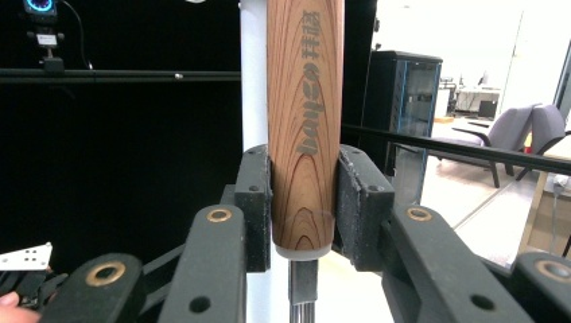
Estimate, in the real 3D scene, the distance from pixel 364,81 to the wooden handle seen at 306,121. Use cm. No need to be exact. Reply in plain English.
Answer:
Around 137 cm, point to point.
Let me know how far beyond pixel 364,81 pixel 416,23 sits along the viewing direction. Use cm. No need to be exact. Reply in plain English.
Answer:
Estimated 289 cm.
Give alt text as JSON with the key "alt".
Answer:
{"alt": "Dark gripper jaws around an upright wooden handle with dark lettering, with office chairs in the background"}
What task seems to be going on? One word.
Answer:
Gripping
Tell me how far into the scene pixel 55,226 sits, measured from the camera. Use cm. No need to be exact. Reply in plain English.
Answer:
Looks like 94 cm.
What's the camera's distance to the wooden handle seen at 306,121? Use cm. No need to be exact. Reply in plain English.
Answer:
The depth is 9 cm.
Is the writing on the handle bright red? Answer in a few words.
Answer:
No, it's dark.
